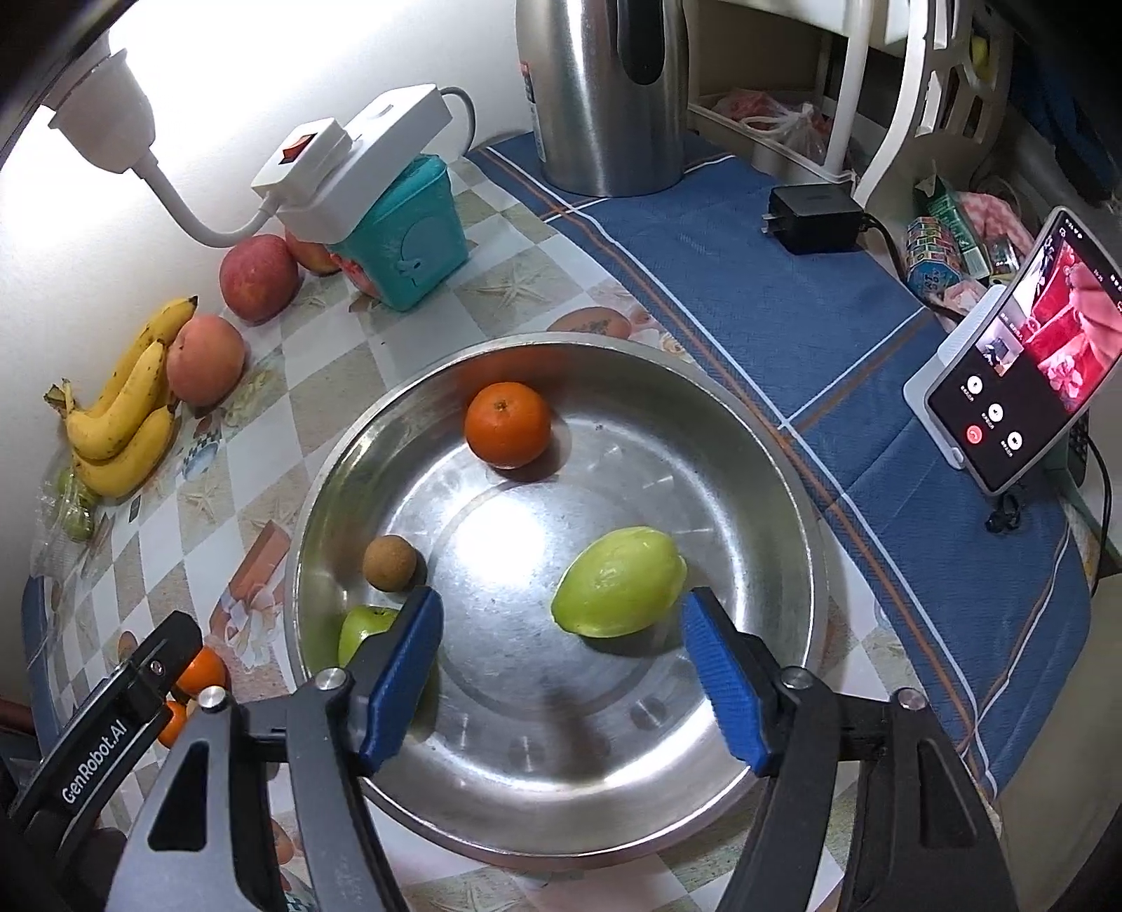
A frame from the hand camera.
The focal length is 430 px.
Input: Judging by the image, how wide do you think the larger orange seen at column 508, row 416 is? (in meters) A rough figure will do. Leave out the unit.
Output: 0.04
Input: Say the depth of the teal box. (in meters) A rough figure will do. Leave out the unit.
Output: 0.22
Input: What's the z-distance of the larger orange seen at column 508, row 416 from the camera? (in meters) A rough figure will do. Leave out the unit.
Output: 0.18
